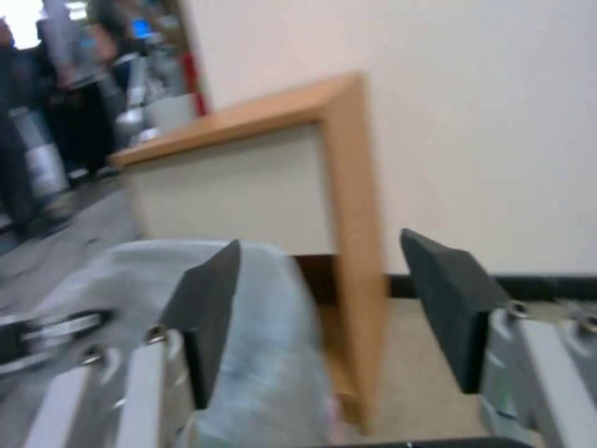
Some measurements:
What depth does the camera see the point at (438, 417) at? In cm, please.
54.4 centimeters.

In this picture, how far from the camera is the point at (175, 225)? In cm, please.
54.8 centimeters.

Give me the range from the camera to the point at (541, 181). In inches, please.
23.9 inches.

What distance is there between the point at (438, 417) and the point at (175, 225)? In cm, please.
54.2 centimeters.

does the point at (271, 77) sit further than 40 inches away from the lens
No.

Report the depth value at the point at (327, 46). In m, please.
0.661 meters.

